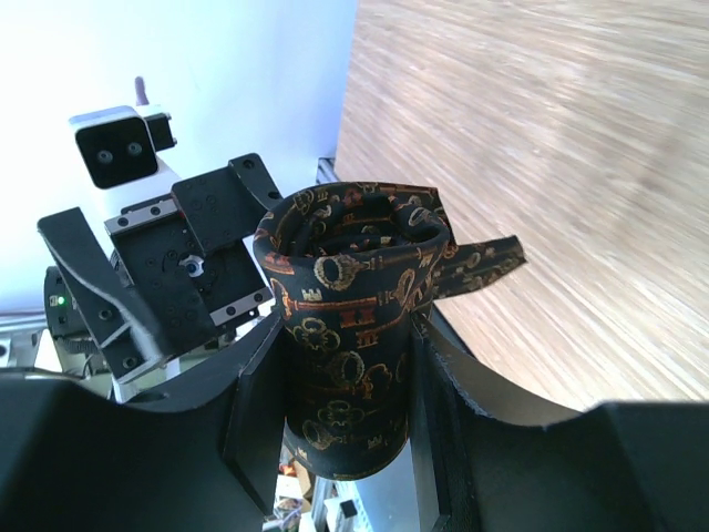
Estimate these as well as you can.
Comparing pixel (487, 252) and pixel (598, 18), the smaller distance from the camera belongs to pixel (487, 252).
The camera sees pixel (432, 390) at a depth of 79 mm.
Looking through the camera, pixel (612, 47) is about 272 mm away.
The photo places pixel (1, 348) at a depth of 758 mm.
